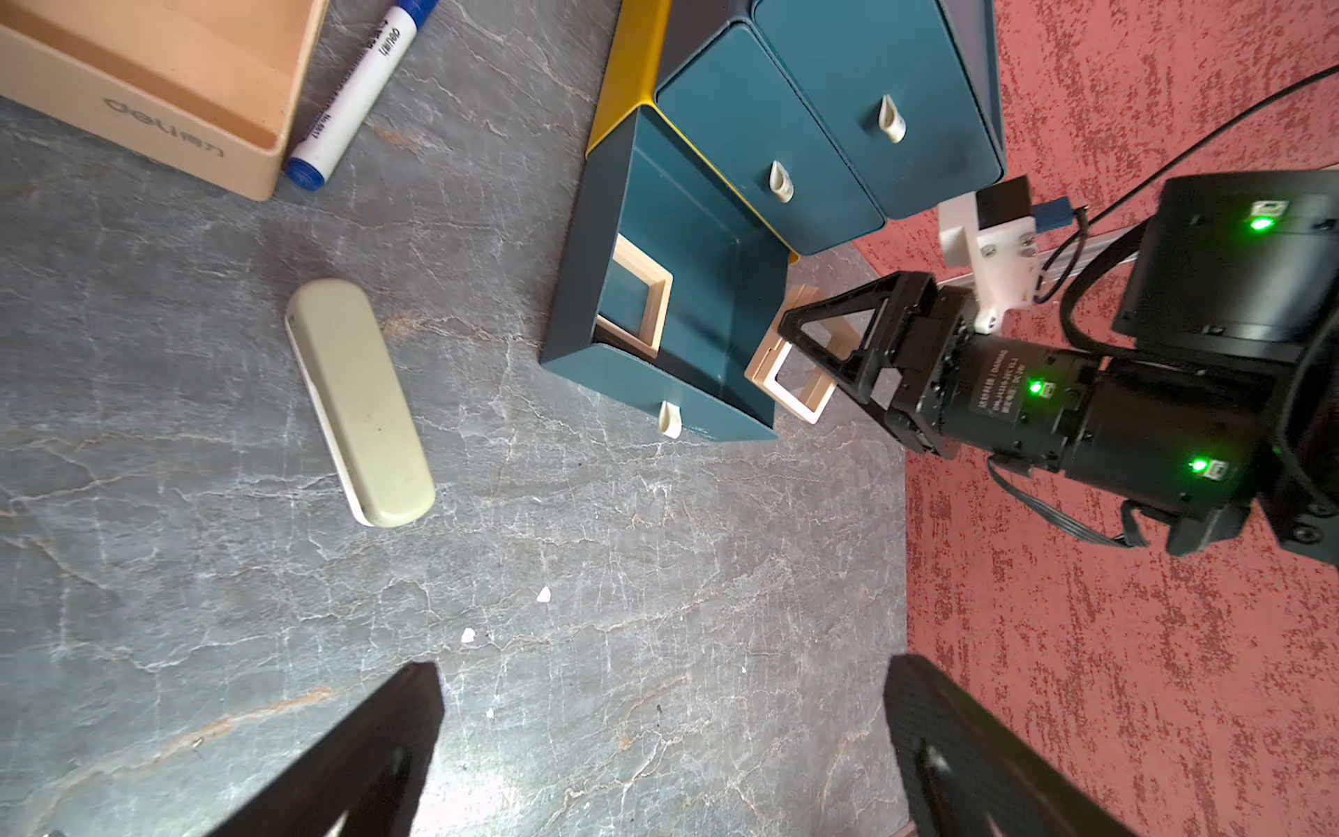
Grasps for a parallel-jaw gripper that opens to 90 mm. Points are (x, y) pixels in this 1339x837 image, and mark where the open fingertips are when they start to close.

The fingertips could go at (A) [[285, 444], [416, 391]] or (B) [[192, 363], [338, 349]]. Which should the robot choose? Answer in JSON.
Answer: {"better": "A", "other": "finger_hits_object"}

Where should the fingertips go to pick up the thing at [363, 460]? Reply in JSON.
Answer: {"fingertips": [[289, 428], [409, 397]]}

